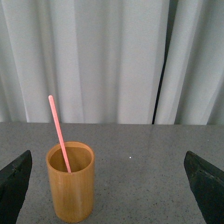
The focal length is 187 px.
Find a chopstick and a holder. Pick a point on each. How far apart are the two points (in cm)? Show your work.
Chopstick: at (58, 133), depth ~ 33.0 cm
Holder: at (71, 187), depth ~ 28.9 cm
Difference across the image ~ 8.4 cm
Depth difference = 33.0 - 28.9 = 4.1 cm
Total distance = sqrt(difference across the image**2 + depth difference**2) = sqrt(8.4**2 + 4.1**2) = 9.3 cm
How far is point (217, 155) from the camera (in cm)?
49.6
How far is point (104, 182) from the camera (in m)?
0.420
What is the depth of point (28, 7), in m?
0.467
